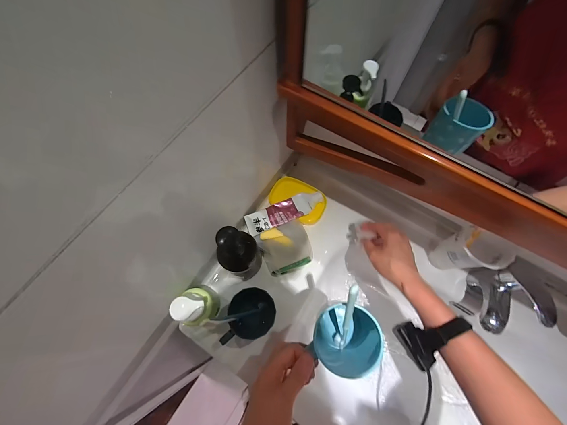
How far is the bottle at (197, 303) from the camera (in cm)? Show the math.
Opposite edges: (169, 305), (220, 305)
Actual span ≈ 9.4 cm
Apparent span = 220 − 169 = 51 px
Focal length ≈ 250 px
Depth = focal length × actual span ÷ apparent span = 250 × 9.4 ÷ 51 = 46.1 cm
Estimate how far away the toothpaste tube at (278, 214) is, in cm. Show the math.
Opposite edges: (247, 227), (323, 196)
Actual span ≈ 19.2 cm
Apparent span = √((323 − 247)² + (227 − 196)²) = 82 px
Depth = focal length × actual span ÷ apparent span = 250 × 19.2 ÷ 82 = 58.5 cm
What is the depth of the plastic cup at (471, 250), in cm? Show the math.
Opposite edges: (428, 253), (516, 254)
Actual span ≈ 17.6 cm
Apparent span = √((516 − 428)² + (254 − 253)²) = 88 px
Depth = focal length × actual span ÷ apparent span = 250 × 17.6 ÷ 88 = 50.0 cm
